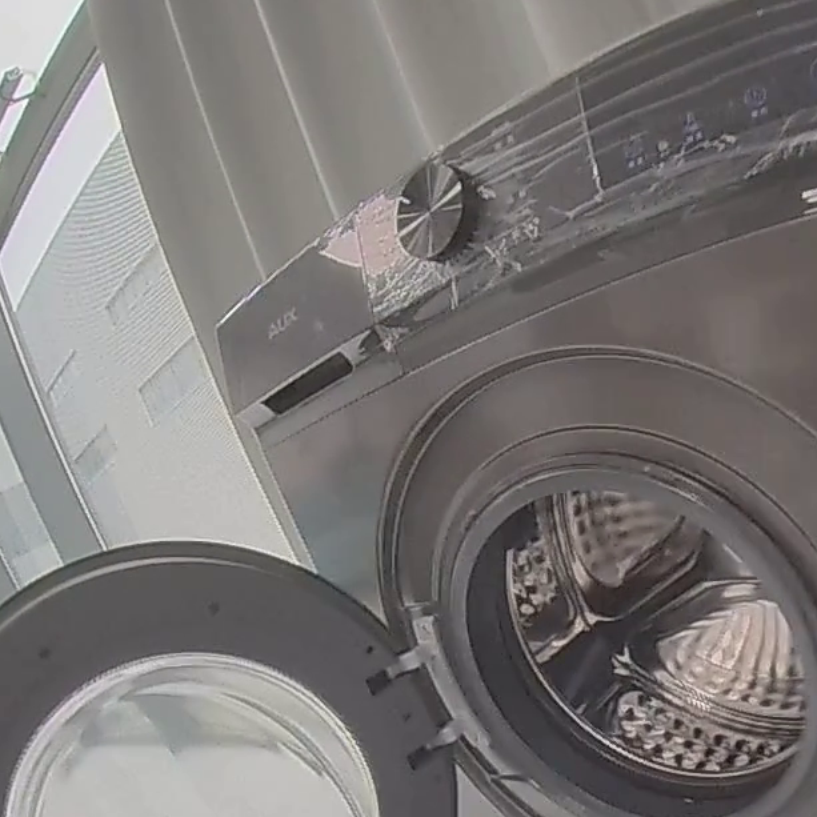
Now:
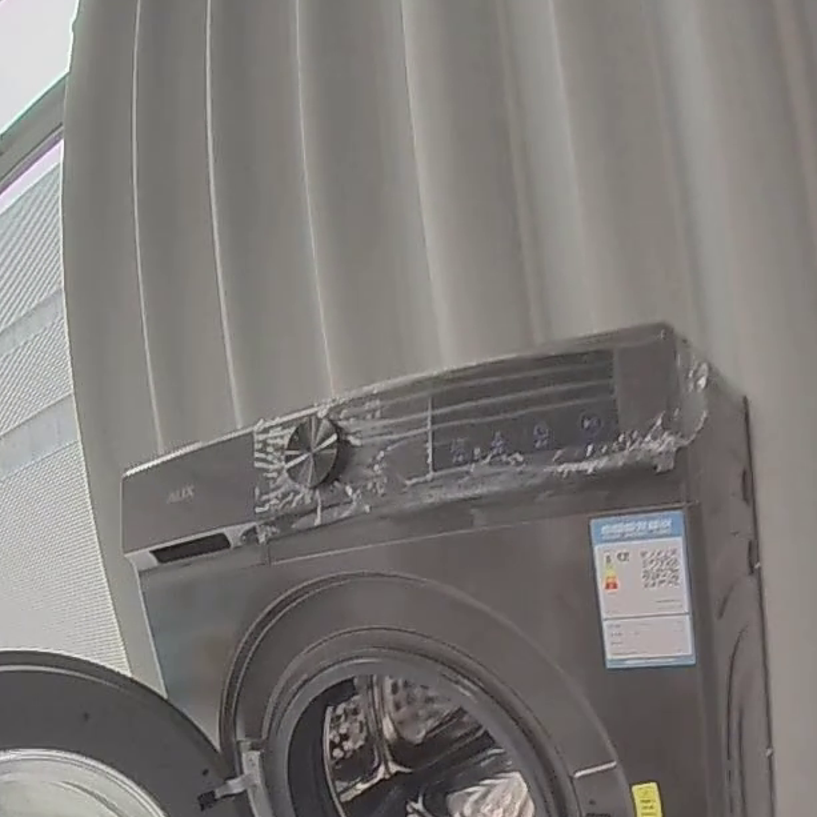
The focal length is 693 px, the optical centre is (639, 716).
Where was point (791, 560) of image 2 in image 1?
out of view
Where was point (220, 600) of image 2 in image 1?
[355, 437]
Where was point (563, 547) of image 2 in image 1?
[814, 260]
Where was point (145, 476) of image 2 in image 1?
[240, 318]
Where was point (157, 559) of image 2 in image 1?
[272, 409]
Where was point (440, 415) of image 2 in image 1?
[600, 112]
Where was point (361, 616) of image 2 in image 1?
[537, 417]
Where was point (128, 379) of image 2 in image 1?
[229, 256]
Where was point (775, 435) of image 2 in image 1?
out of view
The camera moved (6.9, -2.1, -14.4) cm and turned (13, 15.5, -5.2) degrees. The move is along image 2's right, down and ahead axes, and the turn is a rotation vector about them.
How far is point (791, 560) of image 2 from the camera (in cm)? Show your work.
In image 1: out of view, so can't triangulate
Depth ≈ 86.8 cm
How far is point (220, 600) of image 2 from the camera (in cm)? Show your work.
In image 1: (355, 437)
Lens distortion: too large to triangulate
Depth ≈ 60.1 cm
